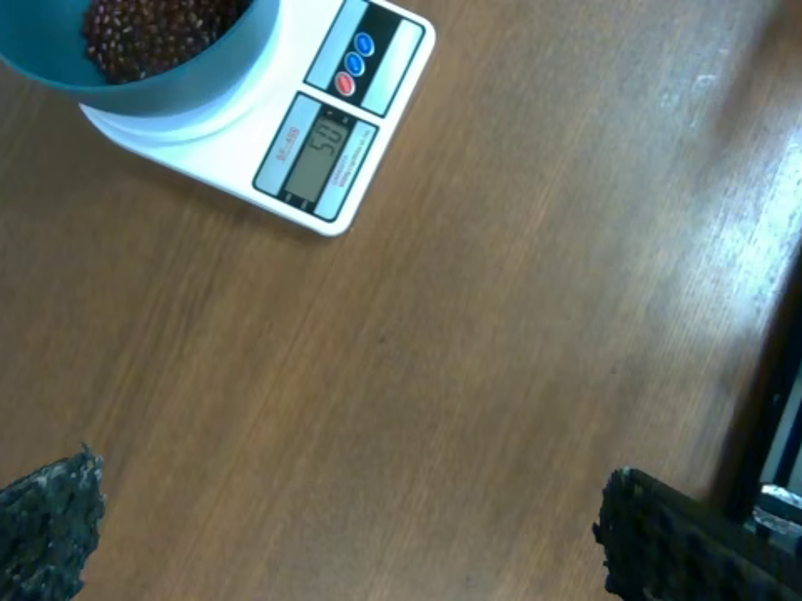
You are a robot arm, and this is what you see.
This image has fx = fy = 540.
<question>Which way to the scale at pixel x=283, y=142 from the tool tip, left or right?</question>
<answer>In the photo, the scale at pixel x=283, y=142 is found to the left of the gripper.</answer>
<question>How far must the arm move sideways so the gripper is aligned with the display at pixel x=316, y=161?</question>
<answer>I need to move sideways to line up with the display at pixel x=316, y=161, and the move is 0.026 meters to the left.</answer>
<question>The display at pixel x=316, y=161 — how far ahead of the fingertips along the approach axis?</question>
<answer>The along-axis distance from the fingertips to the display at pixel x=316, y=161 works out to 0.263 meters.</answer>
